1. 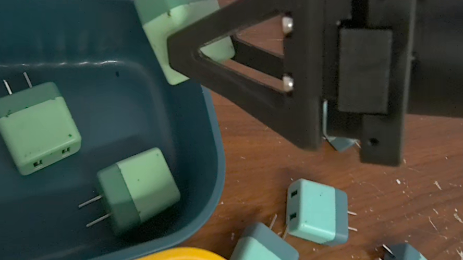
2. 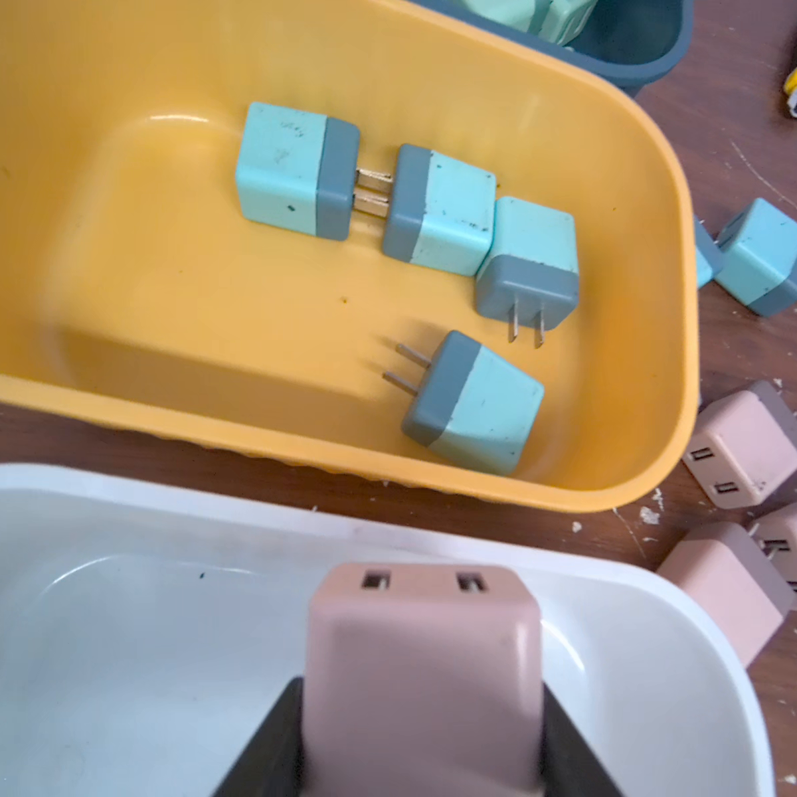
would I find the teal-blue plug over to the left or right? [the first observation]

Right

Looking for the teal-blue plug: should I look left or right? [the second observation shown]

Right

